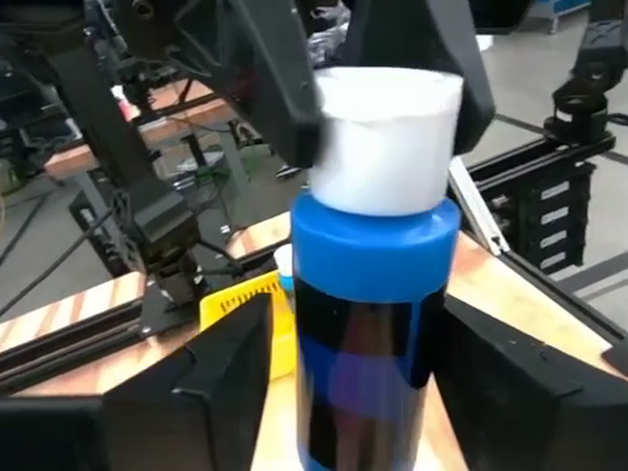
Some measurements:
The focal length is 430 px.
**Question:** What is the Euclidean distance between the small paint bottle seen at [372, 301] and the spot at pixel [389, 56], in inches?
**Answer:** I'd say 2.4 inches.

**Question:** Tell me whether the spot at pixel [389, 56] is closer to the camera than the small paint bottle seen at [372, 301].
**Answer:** No

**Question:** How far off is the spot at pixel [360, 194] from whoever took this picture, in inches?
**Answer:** Roughly 2.8 inches.

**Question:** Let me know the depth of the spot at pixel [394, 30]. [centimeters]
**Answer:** The camera is 9.8 centimeters from the spot at pixel [394, 30].

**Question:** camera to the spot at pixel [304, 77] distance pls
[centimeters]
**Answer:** 7.1 centimeters.

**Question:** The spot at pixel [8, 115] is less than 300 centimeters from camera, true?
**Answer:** No

